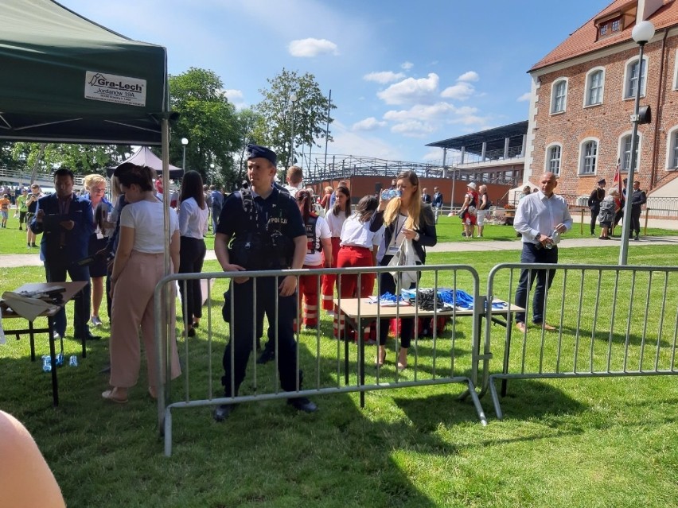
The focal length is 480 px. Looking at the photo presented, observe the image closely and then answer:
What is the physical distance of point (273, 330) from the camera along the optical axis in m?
3.78

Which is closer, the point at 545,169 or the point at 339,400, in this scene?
the point at 339,400

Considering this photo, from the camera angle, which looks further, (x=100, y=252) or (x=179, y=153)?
(x=179, y=153)

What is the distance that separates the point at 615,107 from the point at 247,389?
27.8 m

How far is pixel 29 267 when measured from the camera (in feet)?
33.1

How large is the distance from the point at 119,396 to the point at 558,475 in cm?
330

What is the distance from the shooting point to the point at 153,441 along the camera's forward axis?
329cm

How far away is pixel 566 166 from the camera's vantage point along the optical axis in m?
28.3

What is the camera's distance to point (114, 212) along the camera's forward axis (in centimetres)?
493

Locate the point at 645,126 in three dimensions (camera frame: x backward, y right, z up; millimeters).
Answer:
(-23875, 15287, 6384)

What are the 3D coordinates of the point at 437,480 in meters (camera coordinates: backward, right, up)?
(-2.85, 0.58, -1.35)

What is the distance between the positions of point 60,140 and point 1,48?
2.68 meters

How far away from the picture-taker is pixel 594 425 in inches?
142

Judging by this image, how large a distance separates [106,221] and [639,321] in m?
7.01

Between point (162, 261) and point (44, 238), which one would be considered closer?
point (162, 261)

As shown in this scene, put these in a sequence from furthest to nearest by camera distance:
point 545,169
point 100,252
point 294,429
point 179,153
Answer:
point 179,153 > point 545,169 > point 100,252 > point 294,429

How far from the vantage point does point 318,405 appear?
12.9ft

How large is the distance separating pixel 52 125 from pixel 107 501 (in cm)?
405

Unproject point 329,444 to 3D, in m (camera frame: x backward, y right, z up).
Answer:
(-3.27, -0.06, -1.30)

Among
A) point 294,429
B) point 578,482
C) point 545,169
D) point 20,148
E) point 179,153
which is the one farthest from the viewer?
point 179,153

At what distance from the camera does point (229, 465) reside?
9.84ft

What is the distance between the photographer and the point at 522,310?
13.6ft

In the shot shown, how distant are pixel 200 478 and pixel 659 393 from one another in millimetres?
3865
